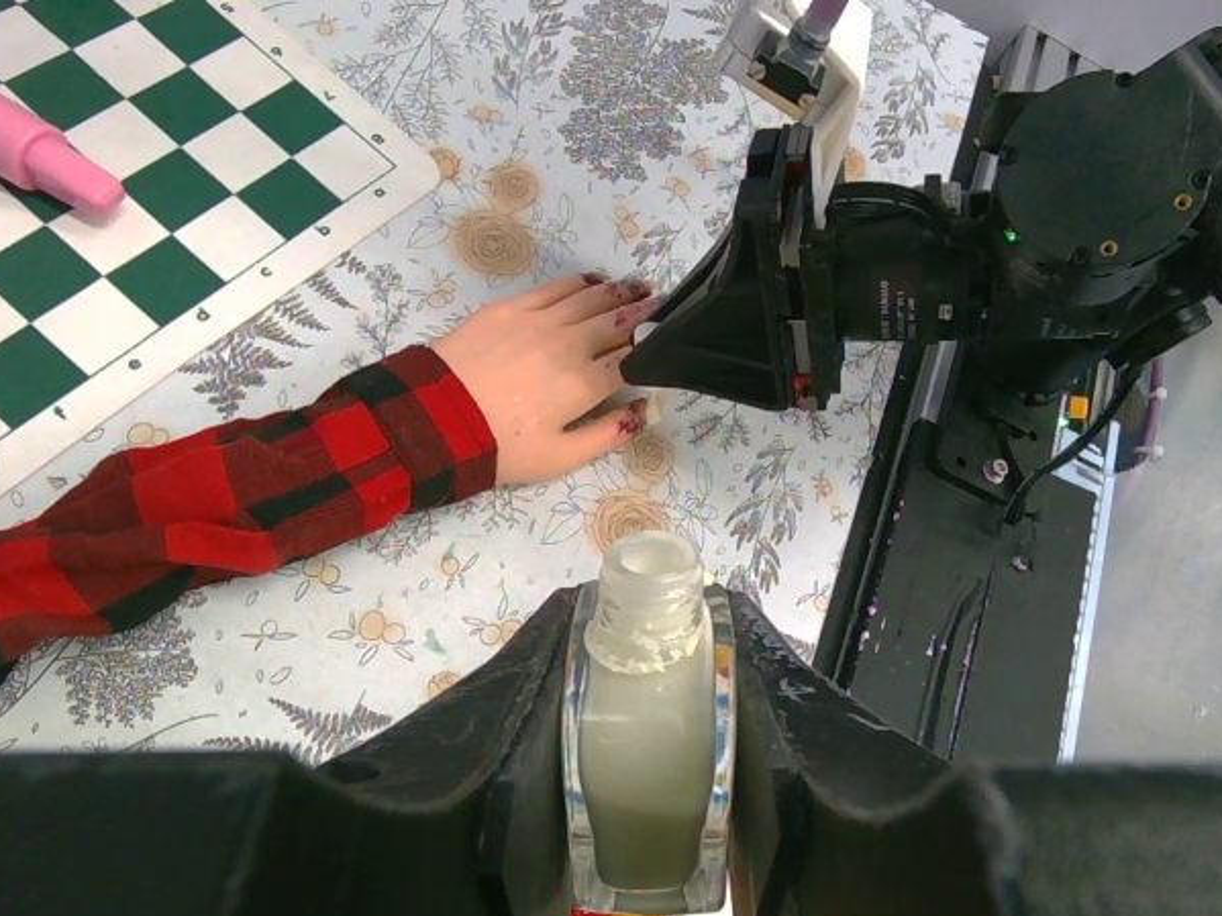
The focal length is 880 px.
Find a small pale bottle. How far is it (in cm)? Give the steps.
Pixel: (651, 637)
Edges: (648, 533), (648, 912)
Apparent size = 912 - 533 = 379 px
Actual size ~ 4.7 cm
Distance from the camera = focal length * actual size / apparent size = 880 * 4.7 / 379 = 10.9 cm
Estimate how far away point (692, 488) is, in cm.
45.1
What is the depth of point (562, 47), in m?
0.533
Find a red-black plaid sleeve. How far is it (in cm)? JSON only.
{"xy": [194, 511], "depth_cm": 33.1}
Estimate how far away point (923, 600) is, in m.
0.462
